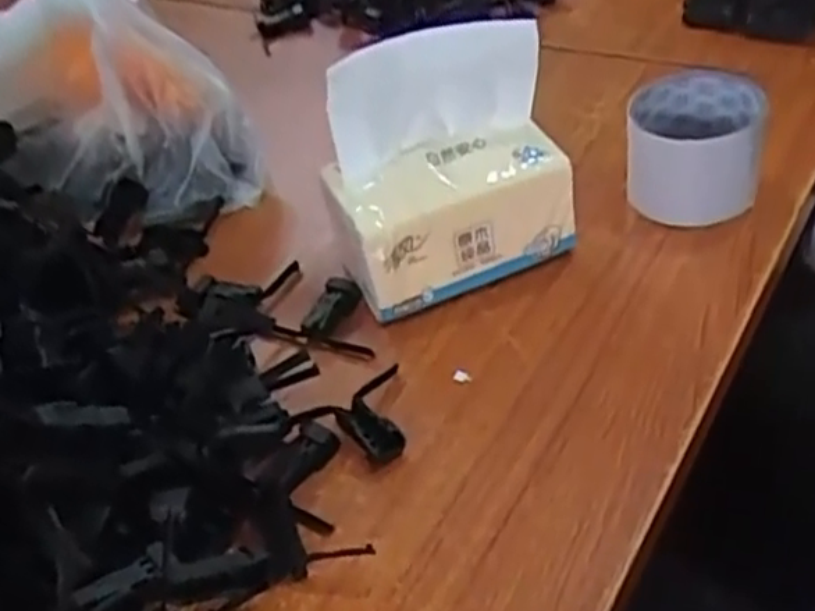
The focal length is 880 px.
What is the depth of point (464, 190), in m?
0.48
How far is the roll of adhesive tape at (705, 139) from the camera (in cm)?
57.1
